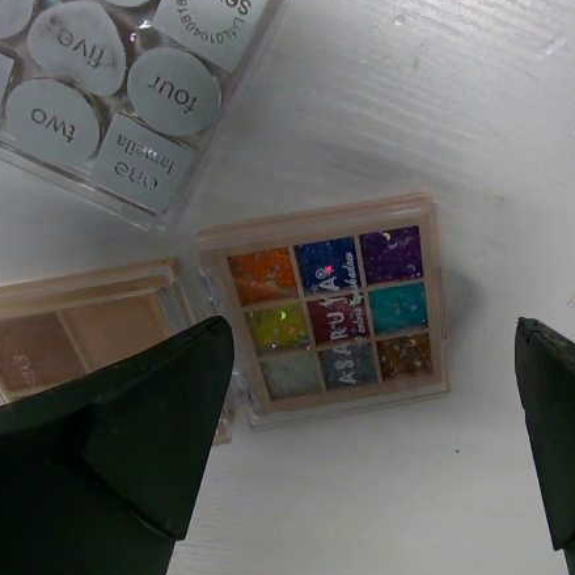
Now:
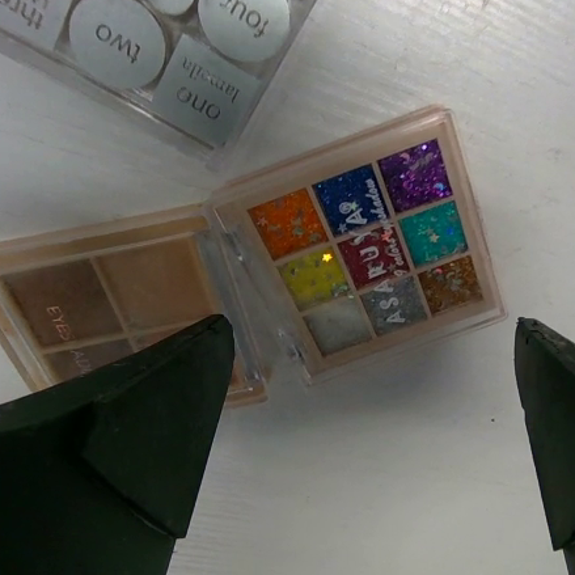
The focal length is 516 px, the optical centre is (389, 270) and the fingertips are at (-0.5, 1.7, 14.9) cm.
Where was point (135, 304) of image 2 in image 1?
[99, 353]
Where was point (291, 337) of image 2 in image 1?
[244, 379]
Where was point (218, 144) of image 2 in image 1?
[159, 211]
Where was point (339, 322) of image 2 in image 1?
[293, 372]
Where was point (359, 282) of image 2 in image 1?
[320, 339]
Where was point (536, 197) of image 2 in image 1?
[483, 243]
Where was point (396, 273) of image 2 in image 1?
[356, 338]
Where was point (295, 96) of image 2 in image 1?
[235, 160]
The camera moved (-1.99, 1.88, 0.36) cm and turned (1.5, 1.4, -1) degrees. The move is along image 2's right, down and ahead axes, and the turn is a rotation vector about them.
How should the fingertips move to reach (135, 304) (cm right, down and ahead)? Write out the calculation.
Match in image 1: (99, 353)
Lens distortion: small
Without the rotation = (99, 353) rotated by (-1.5, -1.4, 1) degrees = (79, 363)
Parallax in y = 363 - 304 = 59 px
Pixels from centre = 363 - 270 = 93 px
Depth = (focal length · move down - pixels from centre · move ahead) / parallax = (516 · 1.88 - 93 · 0.36) / 59 = (970.08 - 33.48) / 59 = 936.6 / 59 = 15.9 cm
Right of the camera = (x - centre x) · depth / focal length = (135 - 389) · 15.9 / 516 = -7.8 cm
Down from the camera = (y - centre y) · depth / focal length = (304 - 270) · 15.9 / 516 = 1.0 cm
From the fingertips = (right, down, depth) - fingertips = (-7.8, 1.0, 15.9) - (-0.5, 1.7, 14.9) = (-7.3, -0.7, 1.0) cm
Is that point where the fingertips would close? no
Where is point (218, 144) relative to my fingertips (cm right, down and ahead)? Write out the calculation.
Match in image 1: (159, 211)
Lens distortion: small
Without the rotation = (159, 211) rotated by (-1.5, -1.4, 1) degrees = (145, 220)
Parallax in y = 220 - 144 = 76 px
Pixels from centre = 220 - 270 = -50 px
Depth = (focal length · move down - pixels from centre · move ahead) / parallax = (516 · 1.88 - (-50) · 0.36) / 76 = (970.08 - (-18)) / 76 = 988.08 / 76 = 13.0 cm
Right of the camera = (x - centre x) · depth / focal length = (218 - 389) · 13.0 / 516 = -4.3 cm
Down from the camera = (y - centre y) · depth / focal length = (144 - 270) · 13.0 / 516 = -3.2 cm
From the fingertips = (right, down, depth) - fingertips = (-4.3, -3.2, 13.0) - (-0.5, 1.7, 14.9) = (-3.8, -4.9, -1.9) cm
Is that point where the fingertips would close? no
